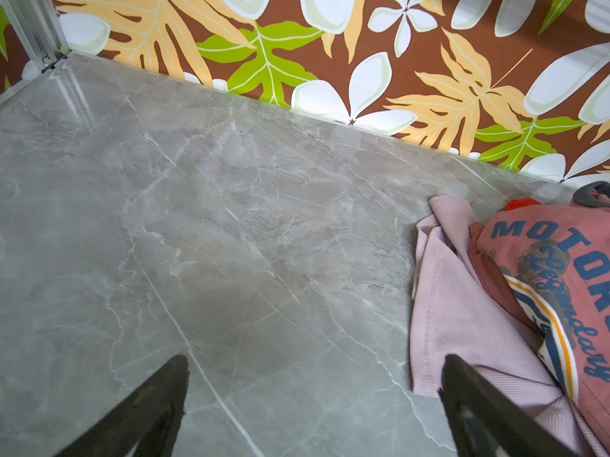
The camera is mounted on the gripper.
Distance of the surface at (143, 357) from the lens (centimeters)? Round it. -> 20
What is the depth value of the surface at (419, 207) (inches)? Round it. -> 14
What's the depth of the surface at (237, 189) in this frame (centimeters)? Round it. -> 31
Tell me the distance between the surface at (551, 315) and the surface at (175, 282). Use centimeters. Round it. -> 32
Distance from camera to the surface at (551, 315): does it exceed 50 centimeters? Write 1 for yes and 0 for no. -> 0
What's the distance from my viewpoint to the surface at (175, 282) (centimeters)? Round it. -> 23
